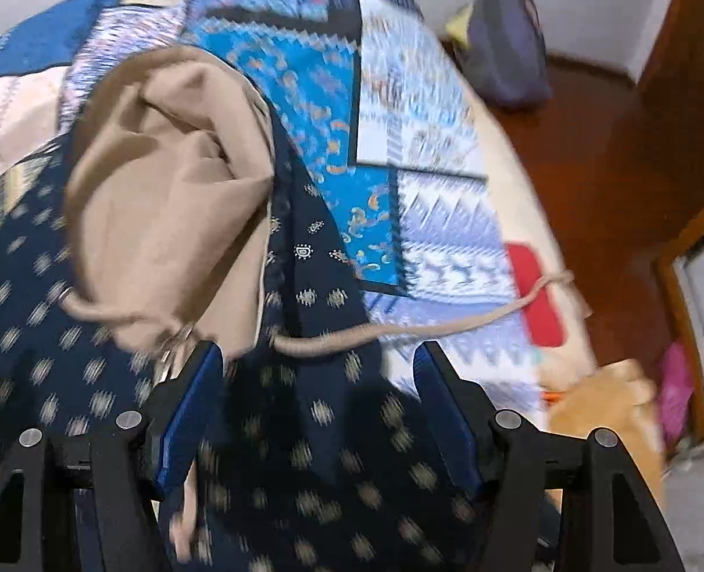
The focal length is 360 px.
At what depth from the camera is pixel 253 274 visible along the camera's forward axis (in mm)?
166

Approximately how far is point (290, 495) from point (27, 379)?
14.2 centimetres

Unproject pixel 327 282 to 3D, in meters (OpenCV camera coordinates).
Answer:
(-0.012, -0.002, 0.176)

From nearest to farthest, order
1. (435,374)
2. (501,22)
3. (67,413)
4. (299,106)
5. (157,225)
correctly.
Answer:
(435,374), (67,413), (157,225), (299,106), (501,22)

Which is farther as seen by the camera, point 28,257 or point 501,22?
point 501,22

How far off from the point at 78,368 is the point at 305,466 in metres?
0.118

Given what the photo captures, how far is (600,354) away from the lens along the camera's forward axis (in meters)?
0.694

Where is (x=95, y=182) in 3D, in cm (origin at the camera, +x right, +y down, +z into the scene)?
(-16.3, -6.4, 17.8)

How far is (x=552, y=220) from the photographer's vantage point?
842mm

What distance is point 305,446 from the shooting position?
0.141 m

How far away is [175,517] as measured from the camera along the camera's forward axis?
0.119 metres

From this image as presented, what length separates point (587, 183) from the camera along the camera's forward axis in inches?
35.58

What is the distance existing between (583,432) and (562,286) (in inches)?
5.89

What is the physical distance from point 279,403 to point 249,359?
0.89 inches

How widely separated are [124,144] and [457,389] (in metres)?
0.249

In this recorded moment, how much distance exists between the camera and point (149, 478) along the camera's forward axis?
5.7cm

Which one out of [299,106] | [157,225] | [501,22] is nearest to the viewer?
[157,225]

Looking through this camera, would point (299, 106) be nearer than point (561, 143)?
Yes

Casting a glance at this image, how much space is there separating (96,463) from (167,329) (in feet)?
0.341

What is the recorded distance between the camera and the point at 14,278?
132 mm

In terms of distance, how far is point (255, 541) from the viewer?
0.417 ft

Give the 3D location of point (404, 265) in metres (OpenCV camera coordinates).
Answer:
(0.034, -0.013, 0.227)
